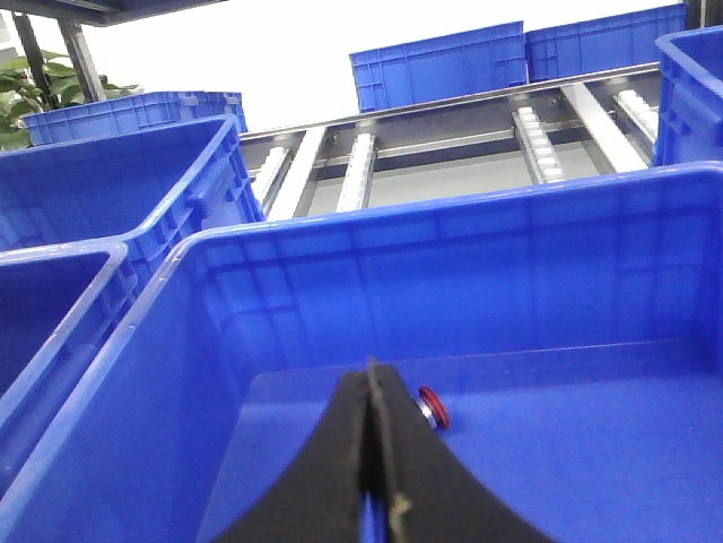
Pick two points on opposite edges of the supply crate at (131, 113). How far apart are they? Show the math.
True span ≈ 73.6 cm
Edges: (25, 122), (242, 109)
Span in pixels = √((242 - 25)² + (122 - 109)²) = 217 px
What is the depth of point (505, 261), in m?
0.451
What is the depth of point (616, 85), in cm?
102.2
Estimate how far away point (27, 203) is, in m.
0.853
